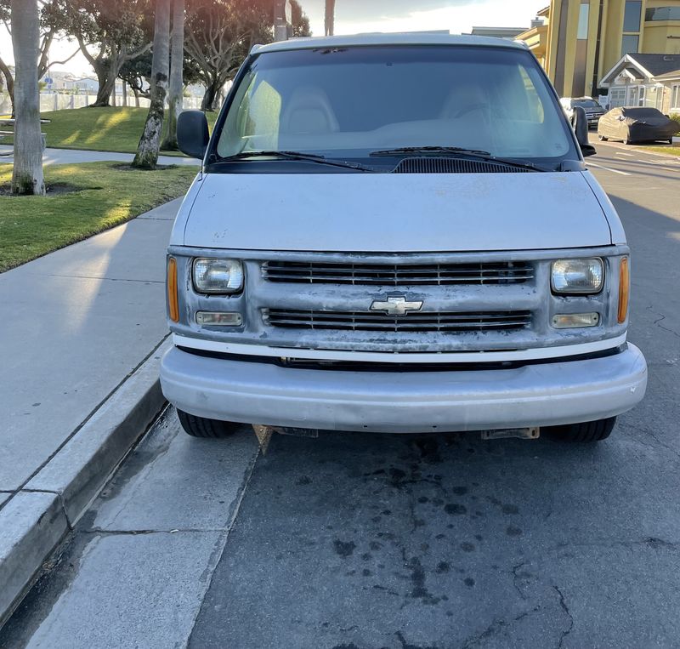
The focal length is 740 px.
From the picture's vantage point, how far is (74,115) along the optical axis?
32.2 m

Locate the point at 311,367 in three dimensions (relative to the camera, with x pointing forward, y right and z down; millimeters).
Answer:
(3320, -128, 191)

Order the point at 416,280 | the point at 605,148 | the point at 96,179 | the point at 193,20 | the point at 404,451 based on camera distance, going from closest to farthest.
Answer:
the point at 416,280, the point at 404,451, the point at 96,179, the point at 605,148, the point at 193,20

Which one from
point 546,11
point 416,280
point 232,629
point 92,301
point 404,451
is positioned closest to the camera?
point 232,629

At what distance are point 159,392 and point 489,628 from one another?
8.57 ft

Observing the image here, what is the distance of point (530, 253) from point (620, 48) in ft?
234

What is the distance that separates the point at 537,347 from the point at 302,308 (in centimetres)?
105

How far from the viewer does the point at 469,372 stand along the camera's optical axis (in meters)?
3.24

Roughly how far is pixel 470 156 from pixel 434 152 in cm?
19

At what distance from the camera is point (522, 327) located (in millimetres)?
3246

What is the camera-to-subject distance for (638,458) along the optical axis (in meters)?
3.92

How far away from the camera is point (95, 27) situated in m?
35.3

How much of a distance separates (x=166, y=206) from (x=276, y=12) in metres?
10.1

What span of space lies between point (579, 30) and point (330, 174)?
69562 mm

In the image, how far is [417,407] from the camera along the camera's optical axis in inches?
121

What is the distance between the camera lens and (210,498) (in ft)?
11.7

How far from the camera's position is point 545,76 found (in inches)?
179

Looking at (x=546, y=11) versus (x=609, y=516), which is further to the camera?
(x=546, y=11)

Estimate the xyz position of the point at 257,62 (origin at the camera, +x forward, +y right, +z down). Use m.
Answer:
(4.73, -0.53, -1.68)

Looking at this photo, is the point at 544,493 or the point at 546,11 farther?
the point at 546,11

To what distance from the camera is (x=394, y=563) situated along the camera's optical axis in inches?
120

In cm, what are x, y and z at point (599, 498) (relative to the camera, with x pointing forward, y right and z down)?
(354, 124, 83)
